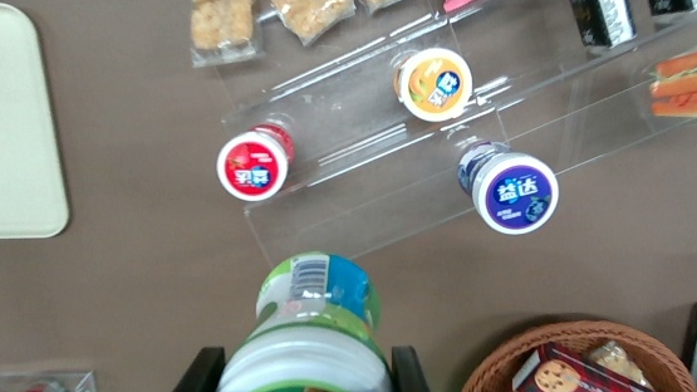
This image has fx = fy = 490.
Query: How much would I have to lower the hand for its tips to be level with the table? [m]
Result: 0.417
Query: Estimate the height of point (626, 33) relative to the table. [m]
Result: 0.142
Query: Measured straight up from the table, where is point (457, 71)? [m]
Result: 0.170
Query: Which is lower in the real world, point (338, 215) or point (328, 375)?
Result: point (338, 215)
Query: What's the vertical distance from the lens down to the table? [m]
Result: 0.553
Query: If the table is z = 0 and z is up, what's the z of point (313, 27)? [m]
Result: 0.050
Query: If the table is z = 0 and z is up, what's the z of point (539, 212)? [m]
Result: 0.232
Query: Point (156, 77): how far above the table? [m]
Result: 0.000
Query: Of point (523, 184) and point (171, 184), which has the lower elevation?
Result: point (171, 184)
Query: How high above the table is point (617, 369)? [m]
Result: 0.043
